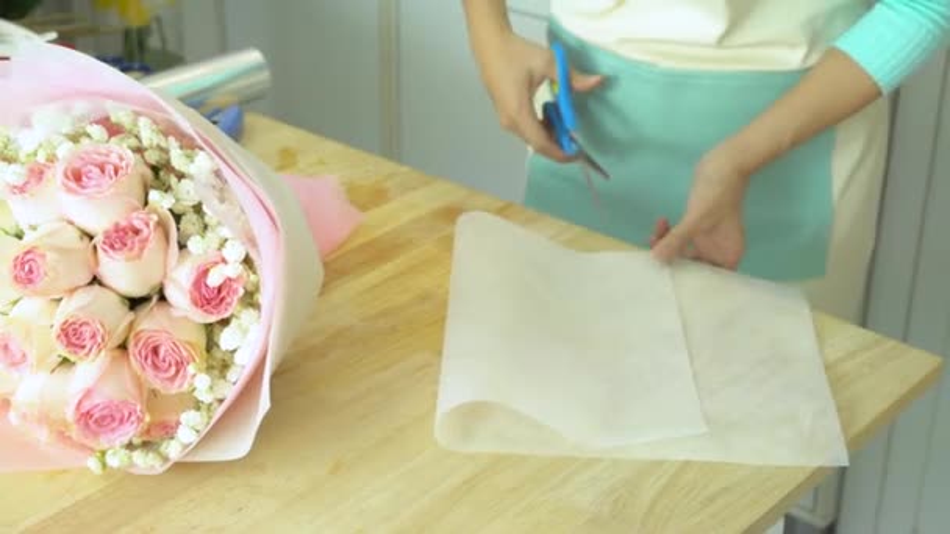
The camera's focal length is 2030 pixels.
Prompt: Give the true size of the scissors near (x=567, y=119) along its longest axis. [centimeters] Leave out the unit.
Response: 17.3

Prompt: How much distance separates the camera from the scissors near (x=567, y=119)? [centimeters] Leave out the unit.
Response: 216.2

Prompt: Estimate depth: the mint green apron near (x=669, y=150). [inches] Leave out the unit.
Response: 88.1

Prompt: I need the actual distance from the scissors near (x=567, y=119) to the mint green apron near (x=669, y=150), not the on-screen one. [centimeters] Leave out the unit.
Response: 14.1

